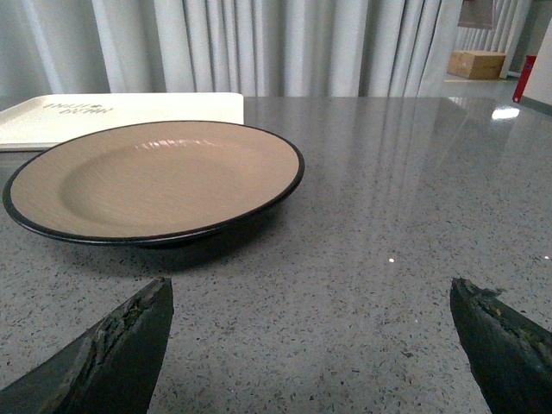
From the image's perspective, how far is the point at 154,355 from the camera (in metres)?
0.089

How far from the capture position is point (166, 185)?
1.000ft

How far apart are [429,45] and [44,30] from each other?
2.388ft

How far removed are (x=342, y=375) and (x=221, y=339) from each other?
0.219 feet

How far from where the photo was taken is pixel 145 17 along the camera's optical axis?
25.33 inches

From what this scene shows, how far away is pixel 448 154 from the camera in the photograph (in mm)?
434

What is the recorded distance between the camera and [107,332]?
7.3cm

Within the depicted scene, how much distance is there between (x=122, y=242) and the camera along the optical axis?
0.613 feet

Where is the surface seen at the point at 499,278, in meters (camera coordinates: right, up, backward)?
(0.154, -0.046, -0.234)

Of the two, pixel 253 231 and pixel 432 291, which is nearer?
pixel 432 291

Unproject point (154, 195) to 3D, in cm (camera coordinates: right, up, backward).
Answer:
(-10.2, 1.3, -28.8)

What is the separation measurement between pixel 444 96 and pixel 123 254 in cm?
71.1

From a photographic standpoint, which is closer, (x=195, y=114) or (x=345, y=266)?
(x=345, y=266)

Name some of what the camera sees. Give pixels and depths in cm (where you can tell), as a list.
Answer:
- cardboard box [475, 63]
- plate [154, 176]: 32.0 cm

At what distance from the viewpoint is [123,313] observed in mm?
80

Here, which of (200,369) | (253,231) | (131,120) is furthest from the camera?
(131,120)

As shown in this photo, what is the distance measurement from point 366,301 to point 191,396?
0.114 m

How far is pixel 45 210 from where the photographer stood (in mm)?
222
